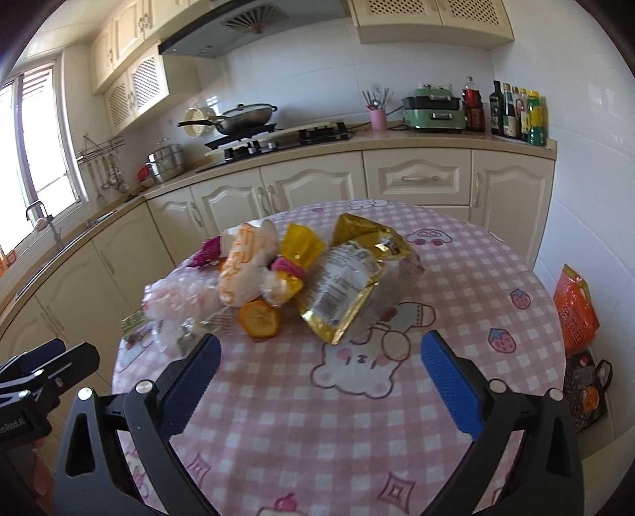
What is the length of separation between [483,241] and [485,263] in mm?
53

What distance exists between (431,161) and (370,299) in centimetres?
74.4

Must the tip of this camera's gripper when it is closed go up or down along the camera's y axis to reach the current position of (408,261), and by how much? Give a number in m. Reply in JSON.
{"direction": "up", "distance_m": 0.041}

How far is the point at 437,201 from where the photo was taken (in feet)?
2.636

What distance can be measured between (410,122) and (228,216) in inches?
35.57

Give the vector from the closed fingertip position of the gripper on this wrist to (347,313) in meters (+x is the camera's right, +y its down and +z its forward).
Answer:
(0.021, 0.001, 0.063)

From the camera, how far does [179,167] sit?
4.543 ft

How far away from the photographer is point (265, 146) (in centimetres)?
99.7

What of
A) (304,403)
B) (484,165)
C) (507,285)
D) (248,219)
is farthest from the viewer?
(248,219)

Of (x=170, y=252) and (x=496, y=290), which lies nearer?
(x=496, y=290)

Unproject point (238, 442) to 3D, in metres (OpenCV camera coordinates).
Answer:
(-0.061, 0.132, 0.141)

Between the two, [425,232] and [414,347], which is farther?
[425,232]

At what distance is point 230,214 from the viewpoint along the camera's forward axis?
1.050 metres

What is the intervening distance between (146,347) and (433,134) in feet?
3.263

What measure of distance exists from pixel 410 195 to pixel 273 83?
1050mm

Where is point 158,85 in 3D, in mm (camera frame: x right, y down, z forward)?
(-970, -1082, 917)

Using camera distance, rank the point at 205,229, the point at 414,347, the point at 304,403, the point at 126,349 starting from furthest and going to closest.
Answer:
the point at 205,229
the point at 126,349
the point at 414,347
the point at 304,403

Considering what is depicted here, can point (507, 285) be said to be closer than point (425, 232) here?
Yes

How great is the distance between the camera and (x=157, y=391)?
6.4 cm

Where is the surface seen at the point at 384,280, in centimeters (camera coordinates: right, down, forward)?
(5.3, 1.2, 19.5)

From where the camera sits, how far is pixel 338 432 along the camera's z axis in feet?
0.464

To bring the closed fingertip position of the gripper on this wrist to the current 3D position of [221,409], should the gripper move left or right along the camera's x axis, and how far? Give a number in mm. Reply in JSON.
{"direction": "left", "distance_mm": 83}

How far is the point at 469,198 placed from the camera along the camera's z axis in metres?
0.758

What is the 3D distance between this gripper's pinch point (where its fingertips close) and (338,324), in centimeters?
6.4

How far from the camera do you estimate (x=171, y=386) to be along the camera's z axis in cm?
6.8

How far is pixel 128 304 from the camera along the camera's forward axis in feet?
3.318

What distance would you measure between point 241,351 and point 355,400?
11.9 cm
